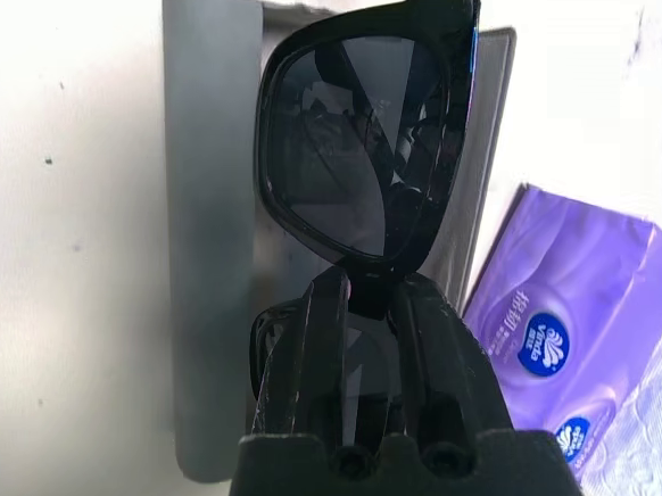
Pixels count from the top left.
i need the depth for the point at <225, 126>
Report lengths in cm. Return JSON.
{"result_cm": 11.7}

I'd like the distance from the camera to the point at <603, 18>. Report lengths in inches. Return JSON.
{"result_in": 8.1}

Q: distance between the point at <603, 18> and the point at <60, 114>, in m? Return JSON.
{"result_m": 0.225}

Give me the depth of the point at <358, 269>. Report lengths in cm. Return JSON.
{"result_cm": 11.9}

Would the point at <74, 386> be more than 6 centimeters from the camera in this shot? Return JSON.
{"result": true}

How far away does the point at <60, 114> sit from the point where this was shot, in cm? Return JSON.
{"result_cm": 12.1}

